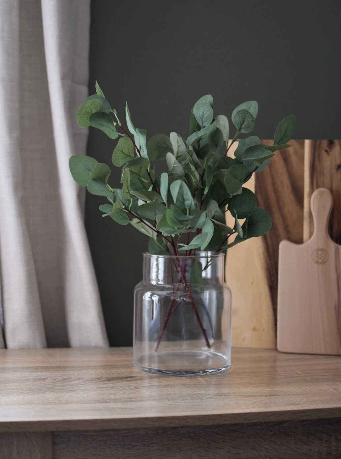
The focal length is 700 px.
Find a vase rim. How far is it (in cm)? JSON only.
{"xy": [184, 256], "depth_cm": 118.0}
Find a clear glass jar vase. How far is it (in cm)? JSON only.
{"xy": [182, 315], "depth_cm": 117.7}
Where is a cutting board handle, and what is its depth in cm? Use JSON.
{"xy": [321, 211], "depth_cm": 133.1}
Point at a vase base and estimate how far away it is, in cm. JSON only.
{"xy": [182, 363], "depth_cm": 118.1}
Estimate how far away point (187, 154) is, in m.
1.145
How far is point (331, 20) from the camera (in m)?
1.535
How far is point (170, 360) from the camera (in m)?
1.186
